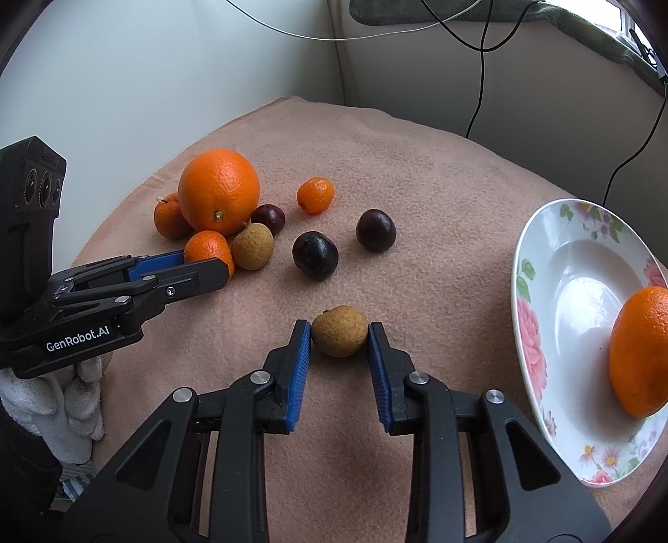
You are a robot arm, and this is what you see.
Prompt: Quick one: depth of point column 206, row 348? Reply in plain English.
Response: The distance between the camera and point column 206, row 348 comes out to 131 mm.

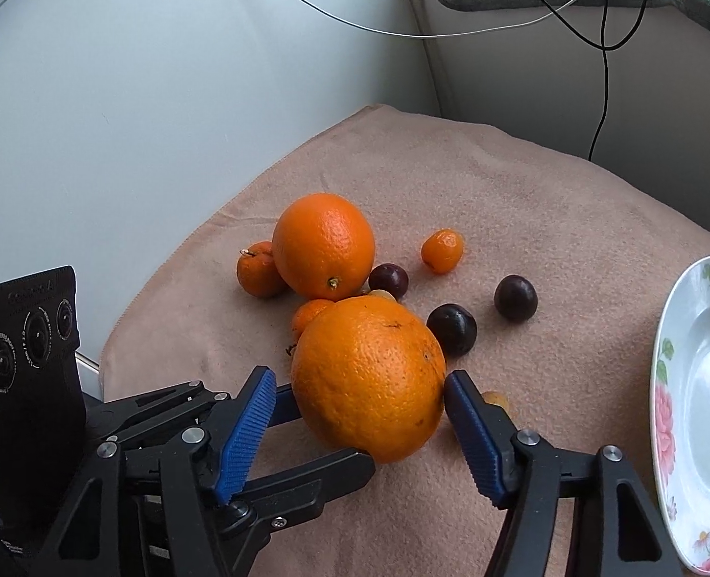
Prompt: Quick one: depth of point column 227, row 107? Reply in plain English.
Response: The distance between the camera and point column 227, row 107 comes out to 262 mm.

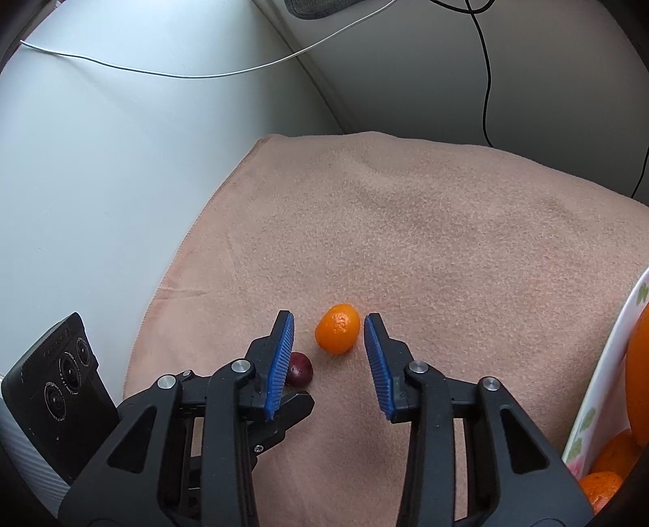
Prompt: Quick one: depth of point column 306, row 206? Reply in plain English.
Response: The distance between the camera and point column 306, row 206 comes out to 207 mm.

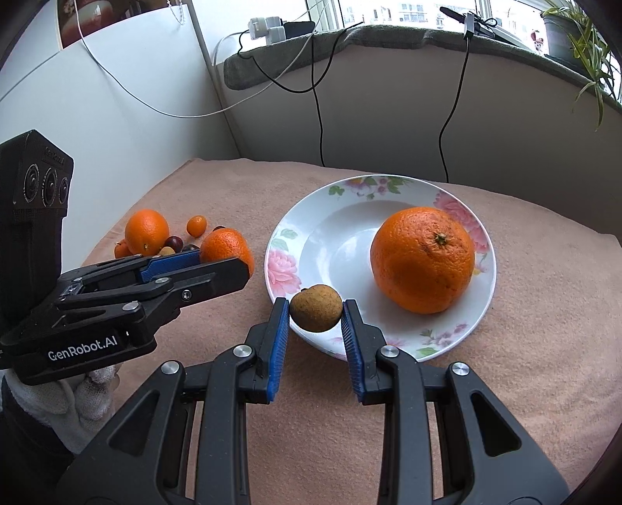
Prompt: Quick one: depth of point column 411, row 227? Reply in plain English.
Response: The distance between the camera and point column 411, row 227 comes out to 137 mm.

